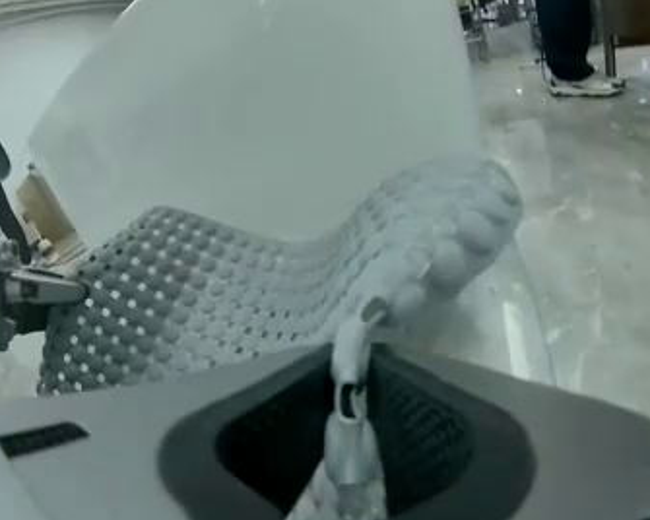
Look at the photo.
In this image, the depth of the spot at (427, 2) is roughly 0.27 m.
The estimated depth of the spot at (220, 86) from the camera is 0.44 m.
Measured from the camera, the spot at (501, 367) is 0.28 m away.
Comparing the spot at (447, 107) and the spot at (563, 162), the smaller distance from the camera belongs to the spot at (447, 107).
